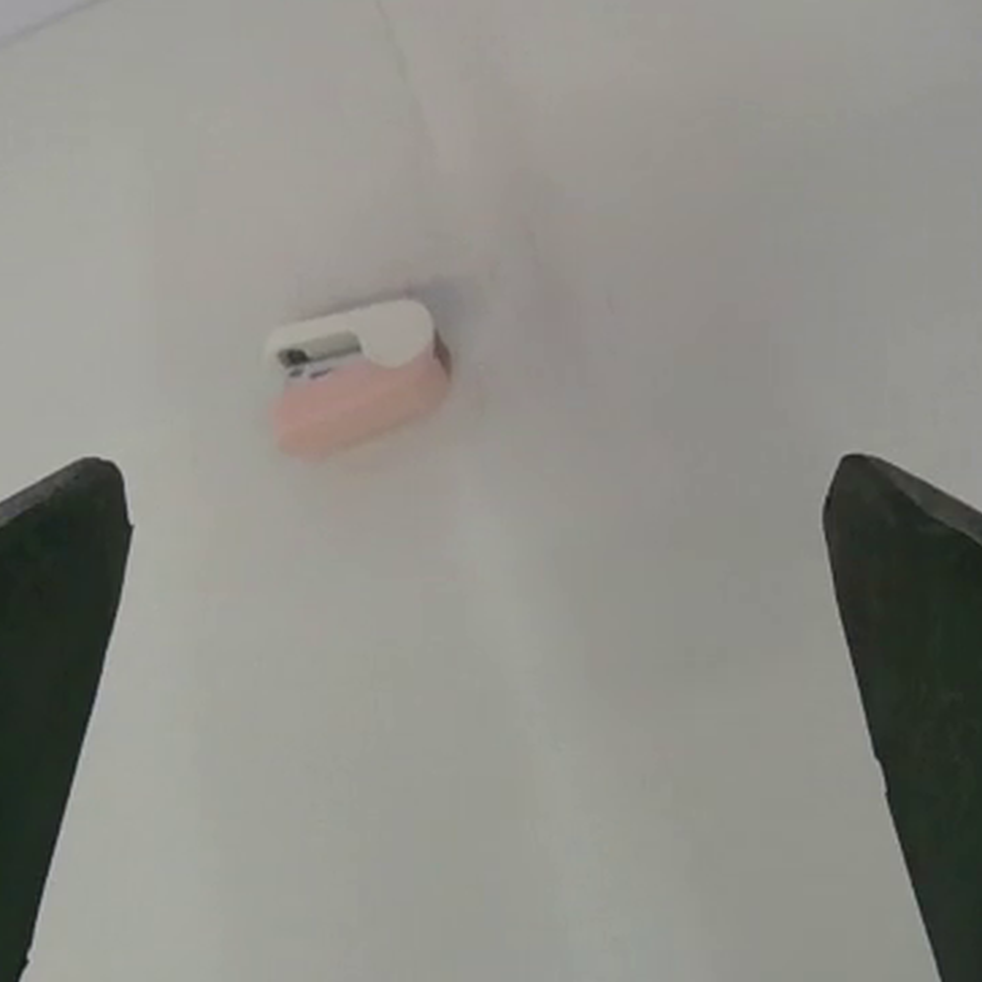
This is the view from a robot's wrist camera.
Looking at the picture, what's the actual width of the small pink-and-white stapler?

2.4 in

Quick one: depth of the small pink-and-white stapler?

15.6 in

